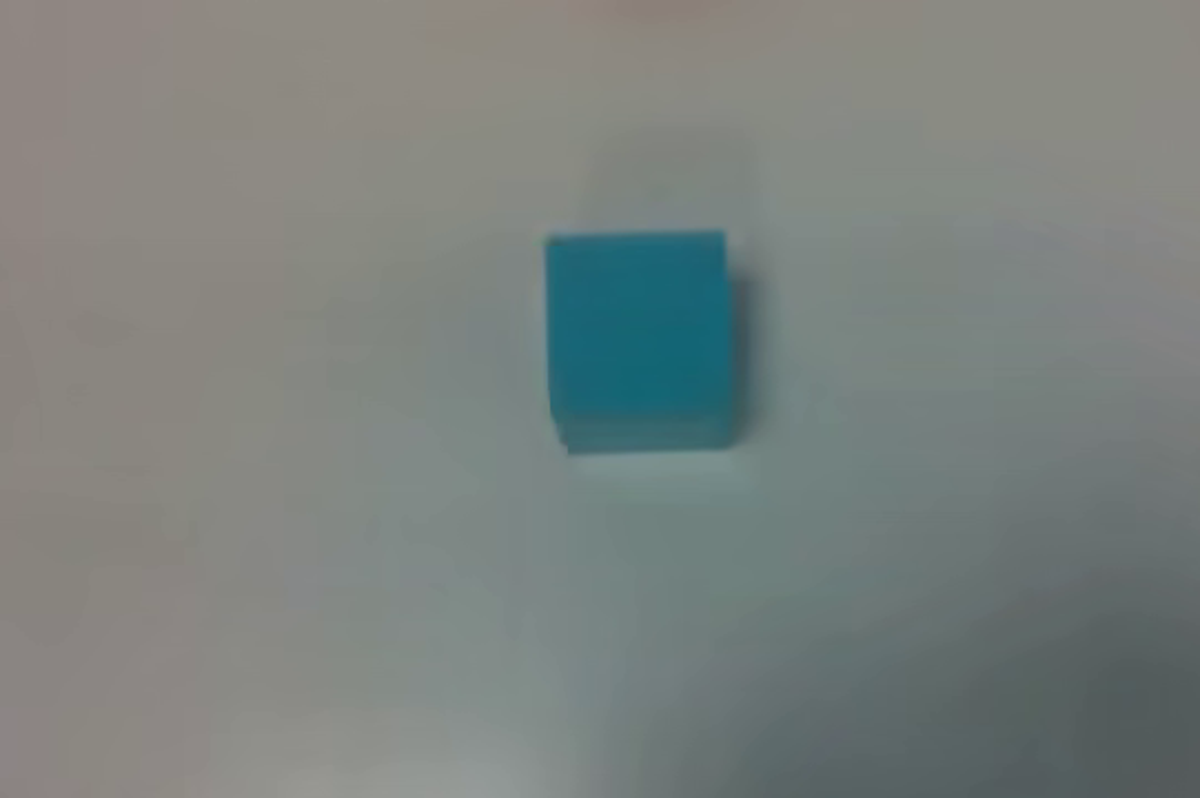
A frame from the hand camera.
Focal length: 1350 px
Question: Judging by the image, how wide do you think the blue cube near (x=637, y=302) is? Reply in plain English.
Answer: The physical width of the blue cube near (x=637, y=302) comes out to 4.1 centimeters.

